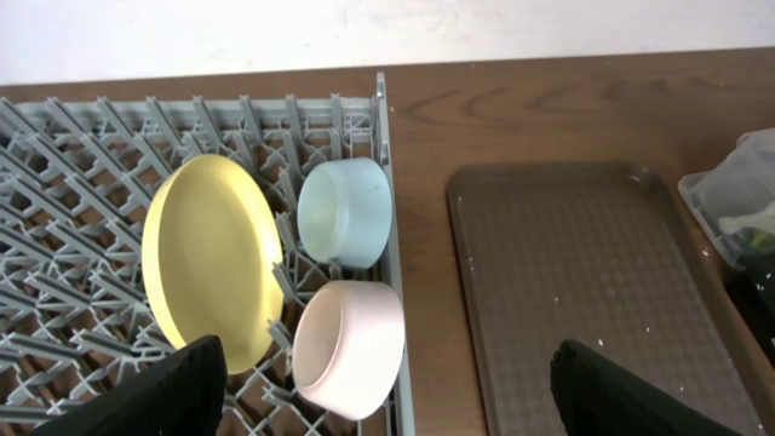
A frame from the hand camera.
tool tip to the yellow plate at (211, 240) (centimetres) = 30.2
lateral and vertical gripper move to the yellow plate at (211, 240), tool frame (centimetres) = left 16.0, down 10.0
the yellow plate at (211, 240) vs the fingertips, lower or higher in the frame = higher
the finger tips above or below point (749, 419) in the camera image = above
